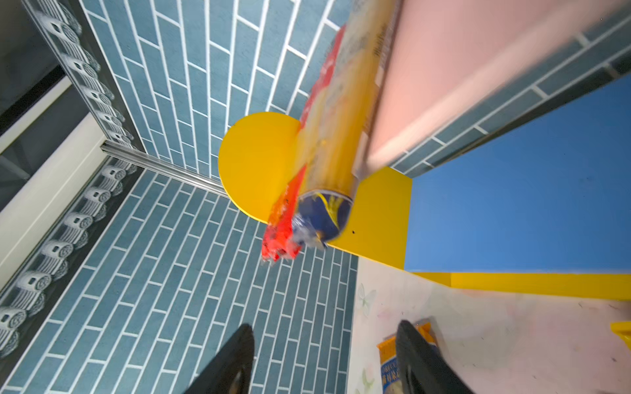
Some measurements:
Out of the spot at [114, 315] and the spot at [178, 178], which is closer in? Reply in plain English.

The spot at [114, 315] is nearer.

Tell me the distance between the spot at [519, 295] and the spot at [178, 178]. Reply in plain English.

Roughly 94.4 cm in a straight line.

Does the spot at [519, 295] fall at a range of less than 60 cm from the camera? (yes/no)

yes

i need the depth for the spot at [532, 84]
Reply in plain English.

I'd say 35.7 cm.

Give the depth of the spot at [267, 72] relative to the camera. Reply in plain English.

It's about 40.9 cm away.

